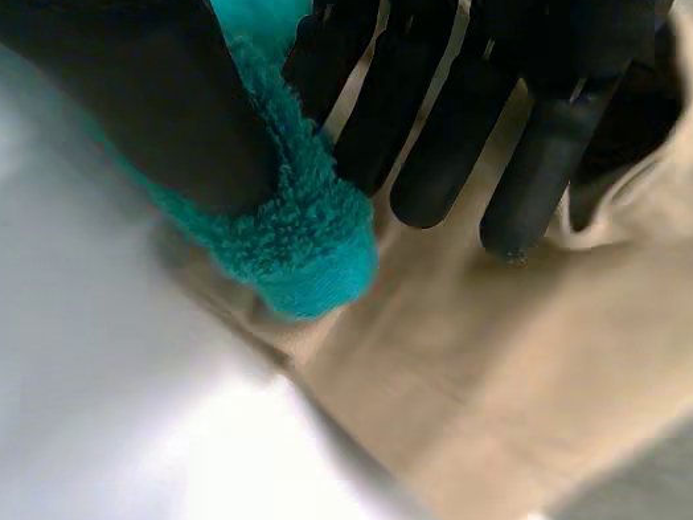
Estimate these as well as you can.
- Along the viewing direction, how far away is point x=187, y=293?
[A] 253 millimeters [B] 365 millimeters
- A
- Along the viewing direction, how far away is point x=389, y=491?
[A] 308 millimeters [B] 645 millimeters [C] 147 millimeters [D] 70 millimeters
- A
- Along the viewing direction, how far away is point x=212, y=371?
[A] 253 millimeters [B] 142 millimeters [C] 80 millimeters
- A
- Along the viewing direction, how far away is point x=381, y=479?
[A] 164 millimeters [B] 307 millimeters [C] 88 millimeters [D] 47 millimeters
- B
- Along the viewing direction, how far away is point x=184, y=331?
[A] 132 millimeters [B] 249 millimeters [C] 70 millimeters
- B
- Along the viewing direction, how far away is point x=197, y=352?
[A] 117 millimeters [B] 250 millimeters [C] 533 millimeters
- B
